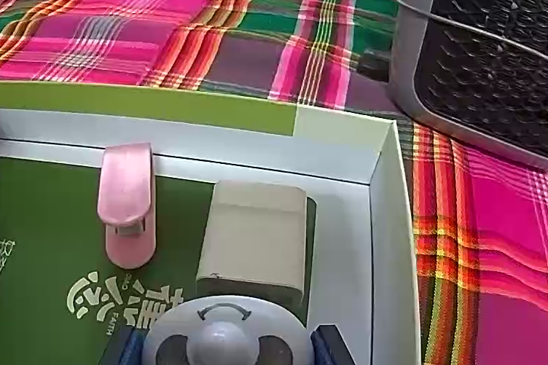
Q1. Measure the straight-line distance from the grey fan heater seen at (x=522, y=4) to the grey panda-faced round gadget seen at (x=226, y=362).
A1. Around 17.5 cm.

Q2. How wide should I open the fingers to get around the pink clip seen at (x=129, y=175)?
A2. It's about 1.9 cm across.

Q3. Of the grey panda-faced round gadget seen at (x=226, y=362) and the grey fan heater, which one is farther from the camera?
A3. The grey fan heater sits farther back.

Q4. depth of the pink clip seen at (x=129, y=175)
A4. It's 15.0 cm away.

